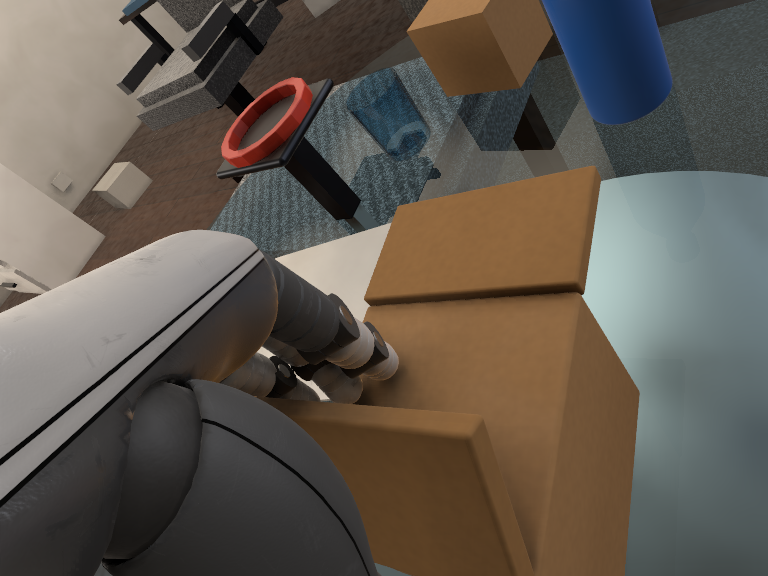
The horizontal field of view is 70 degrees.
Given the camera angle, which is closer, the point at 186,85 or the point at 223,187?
the point at 186,85

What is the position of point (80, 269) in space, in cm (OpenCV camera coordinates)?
(-189.0, -11.5, 341.2)

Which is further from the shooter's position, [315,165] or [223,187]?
[223,187]

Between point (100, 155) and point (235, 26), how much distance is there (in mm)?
2994

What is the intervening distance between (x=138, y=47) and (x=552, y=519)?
214.47 inches

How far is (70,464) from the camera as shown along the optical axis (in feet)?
0.257

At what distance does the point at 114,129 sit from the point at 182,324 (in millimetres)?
5156

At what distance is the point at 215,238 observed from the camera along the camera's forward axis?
0.505 feet

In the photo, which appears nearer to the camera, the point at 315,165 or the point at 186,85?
the point at 315,165

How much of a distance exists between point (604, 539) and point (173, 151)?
3.933 metres

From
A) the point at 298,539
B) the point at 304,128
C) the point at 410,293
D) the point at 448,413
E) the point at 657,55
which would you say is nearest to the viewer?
the point at 298,539

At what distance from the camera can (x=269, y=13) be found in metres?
2.219

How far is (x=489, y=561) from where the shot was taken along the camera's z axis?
0.188m

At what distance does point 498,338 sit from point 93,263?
141.65 inches

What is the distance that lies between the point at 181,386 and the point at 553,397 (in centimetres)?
16.5

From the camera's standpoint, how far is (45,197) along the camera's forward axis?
3.261m

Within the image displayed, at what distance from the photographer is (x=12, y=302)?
12.757ft

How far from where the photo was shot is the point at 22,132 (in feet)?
13.409

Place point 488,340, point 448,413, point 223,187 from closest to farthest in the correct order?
point 448,413 → point 488,340 → point 223,187

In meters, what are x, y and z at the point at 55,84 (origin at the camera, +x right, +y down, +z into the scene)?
(-2.545, -1.577, 4.245)

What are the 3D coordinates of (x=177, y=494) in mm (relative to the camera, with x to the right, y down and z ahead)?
(-35, 35, 93)

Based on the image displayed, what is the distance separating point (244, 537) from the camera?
96 mm

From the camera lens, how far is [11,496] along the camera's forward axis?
7.1 cm
